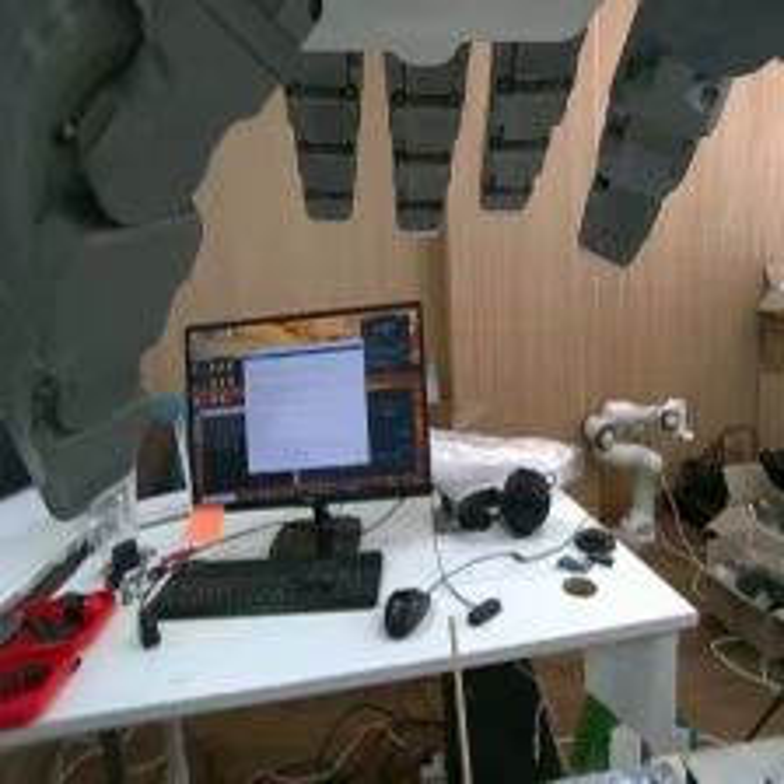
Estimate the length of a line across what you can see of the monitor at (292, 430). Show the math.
True size: about 52.9 cm
Opposite edges: (189, 436), (426, 423)
Size in the image = sqrt((426 - 189)^2 + (436 - 423)^2) = 237 px
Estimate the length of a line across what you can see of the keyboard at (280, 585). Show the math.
True size: about 43.1 cm
Opposite edges: (158, 591), (378, 582)
Size in the image = sqrt((378 - 158)^2 + (591 - 582)^2) = 220 px
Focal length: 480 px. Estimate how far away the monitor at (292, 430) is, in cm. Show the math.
Distance = focal length * true size / size in the image = 480 * 52.9 / 237 = 107.1 cm
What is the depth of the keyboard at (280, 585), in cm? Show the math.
Distance = focal length * true size / size in the image = 480 * 43.1 / 220 = 94.0 cm
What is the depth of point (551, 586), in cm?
85.7
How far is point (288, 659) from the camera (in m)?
0.746
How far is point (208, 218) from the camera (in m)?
2.481
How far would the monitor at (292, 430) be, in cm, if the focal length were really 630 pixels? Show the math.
Distance = focal length * true size / size in the image = 630 * 52.9 / 237 = 140.6 cm
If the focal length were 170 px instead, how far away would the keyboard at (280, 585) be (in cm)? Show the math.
Distance = focal length * true size / size in the image = 170 * 43.1 / 220 = 33.3 cm
